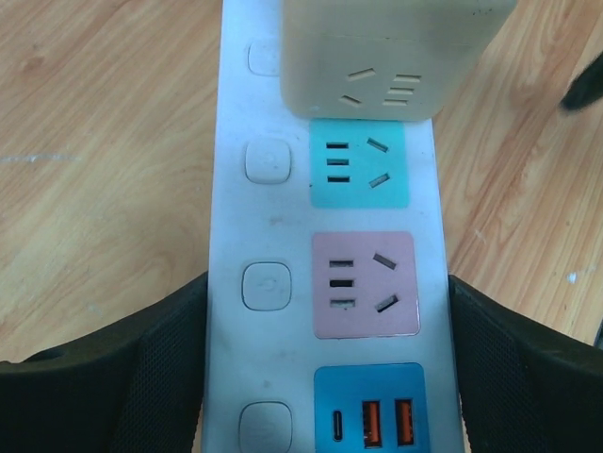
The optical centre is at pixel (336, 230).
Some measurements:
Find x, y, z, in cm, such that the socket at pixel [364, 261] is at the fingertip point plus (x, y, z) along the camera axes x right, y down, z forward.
(0.9, -0.9, -2.2)

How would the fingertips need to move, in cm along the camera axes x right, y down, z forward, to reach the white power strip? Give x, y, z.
(-0.2, -0.7, -2.3)

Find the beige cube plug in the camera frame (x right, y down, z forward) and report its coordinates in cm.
(1.2, -4.6, 10.8)

